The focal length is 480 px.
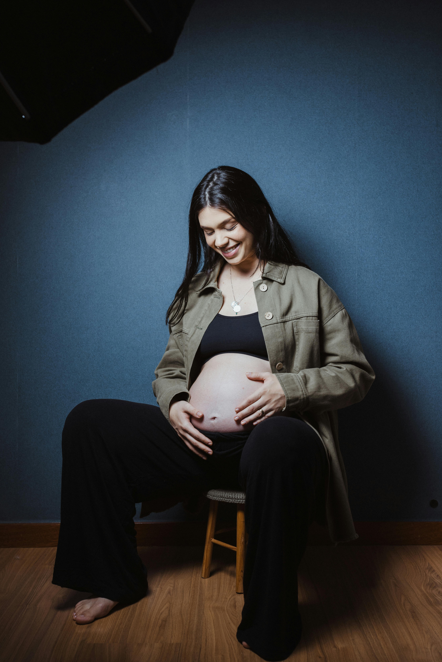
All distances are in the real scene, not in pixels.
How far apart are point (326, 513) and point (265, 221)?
101 centimetres

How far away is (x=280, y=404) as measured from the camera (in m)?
1.46

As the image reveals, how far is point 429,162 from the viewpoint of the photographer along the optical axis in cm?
204

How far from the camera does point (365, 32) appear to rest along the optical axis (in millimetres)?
2015

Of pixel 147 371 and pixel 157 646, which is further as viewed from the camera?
pixel 147 371

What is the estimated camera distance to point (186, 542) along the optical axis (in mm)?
2082

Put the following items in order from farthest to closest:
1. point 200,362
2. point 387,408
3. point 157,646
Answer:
point 387,408
point 200,362
point 157,646

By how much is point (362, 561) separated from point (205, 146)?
1806mm

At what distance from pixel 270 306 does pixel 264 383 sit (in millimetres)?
300

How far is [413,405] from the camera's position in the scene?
2086 mm

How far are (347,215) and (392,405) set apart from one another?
835 millimetres

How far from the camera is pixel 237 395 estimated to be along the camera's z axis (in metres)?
1.52

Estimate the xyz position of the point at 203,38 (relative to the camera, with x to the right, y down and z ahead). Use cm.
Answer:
(-7, -124, 203)

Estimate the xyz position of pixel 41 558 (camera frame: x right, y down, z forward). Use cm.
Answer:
(-73, 93, 199)

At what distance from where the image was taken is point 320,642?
4.57 feet

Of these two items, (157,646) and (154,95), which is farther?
(154,95)

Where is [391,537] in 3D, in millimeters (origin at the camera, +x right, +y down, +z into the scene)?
(727, 881, 2072)

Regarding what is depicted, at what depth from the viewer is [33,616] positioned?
1.55 m

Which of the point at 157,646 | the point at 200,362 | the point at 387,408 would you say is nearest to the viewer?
the point at 157,646

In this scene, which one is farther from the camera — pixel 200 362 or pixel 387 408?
pixel 387 408

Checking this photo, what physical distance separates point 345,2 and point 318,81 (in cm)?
34

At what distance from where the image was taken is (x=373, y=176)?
2.04m

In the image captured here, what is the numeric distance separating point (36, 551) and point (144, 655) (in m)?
0.91
